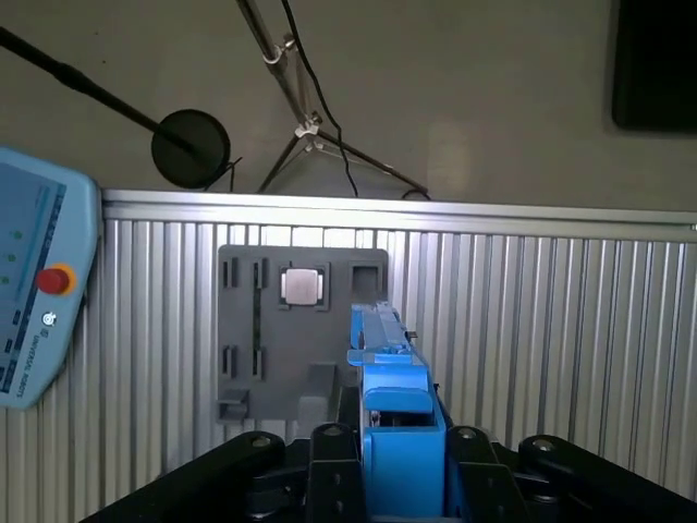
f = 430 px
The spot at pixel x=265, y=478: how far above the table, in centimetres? 43.5 cm
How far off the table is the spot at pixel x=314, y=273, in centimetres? 2.3 cm
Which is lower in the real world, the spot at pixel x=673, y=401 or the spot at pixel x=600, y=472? The spot at pixel x=673, y=401
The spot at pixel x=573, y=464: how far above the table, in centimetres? 43.5 cm
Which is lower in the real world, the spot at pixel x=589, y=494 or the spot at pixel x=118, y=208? The spot at pixel x=118, y=208
